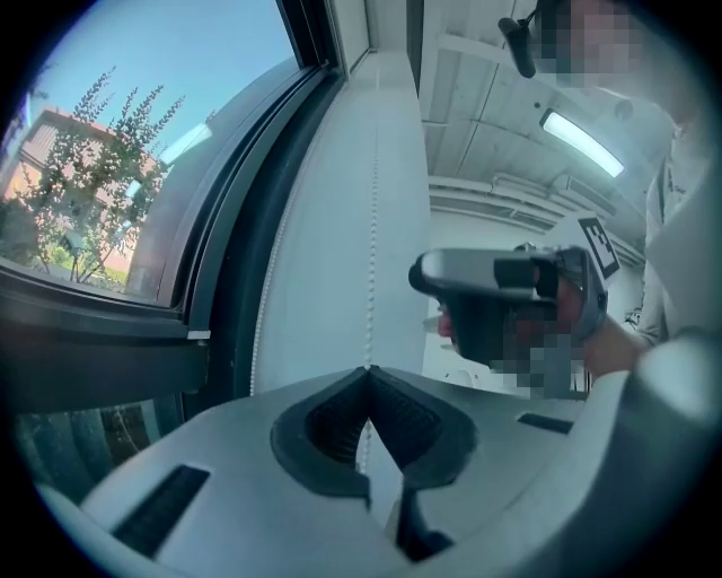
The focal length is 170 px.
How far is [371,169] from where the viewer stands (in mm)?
250

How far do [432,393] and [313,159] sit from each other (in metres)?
0.378

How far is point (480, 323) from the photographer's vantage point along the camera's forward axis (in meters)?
0.117

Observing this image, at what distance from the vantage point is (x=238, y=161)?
0.600 ft

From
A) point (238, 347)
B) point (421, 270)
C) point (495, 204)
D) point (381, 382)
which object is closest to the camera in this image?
point (381, 382)

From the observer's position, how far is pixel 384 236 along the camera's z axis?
0.707ft

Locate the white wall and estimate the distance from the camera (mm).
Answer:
(337, 248), 225 mm

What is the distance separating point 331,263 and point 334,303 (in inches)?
2.07

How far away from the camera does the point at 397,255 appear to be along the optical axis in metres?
0.207

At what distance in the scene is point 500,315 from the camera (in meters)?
0.106

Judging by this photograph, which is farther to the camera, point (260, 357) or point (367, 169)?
point (367, 169)

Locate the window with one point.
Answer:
[135, 169]

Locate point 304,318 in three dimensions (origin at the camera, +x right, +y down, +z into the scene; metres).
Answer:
(-0.076, 0.041, 0.209)

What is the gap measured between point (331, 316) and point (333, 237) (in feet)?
0.355

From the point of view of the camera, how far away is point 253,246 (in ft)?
0.669

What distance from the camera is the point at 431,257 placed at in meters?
0.112

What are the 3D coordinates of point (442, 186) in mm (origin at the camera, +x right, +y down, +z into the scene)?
(786, -994, 1457)

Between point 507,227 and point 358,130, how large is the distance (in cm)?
232.3

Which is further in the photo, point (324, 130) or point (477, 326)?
point (324, 130)
